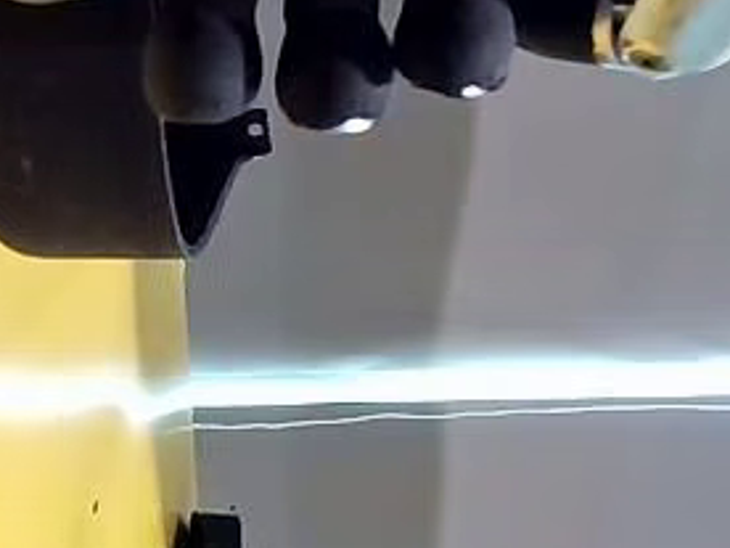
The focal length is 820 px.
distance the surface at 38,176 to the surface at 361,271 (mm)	689
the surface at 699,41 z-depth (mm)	99
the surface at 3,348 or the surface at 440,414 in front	surface at 3,348
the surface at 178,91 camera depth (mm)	102
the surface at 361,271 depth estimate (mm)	833
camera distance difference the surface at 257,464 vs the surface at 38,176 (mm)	741
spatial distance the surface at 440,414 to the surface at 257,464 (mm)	200
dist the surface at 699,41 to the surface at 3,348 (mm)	183
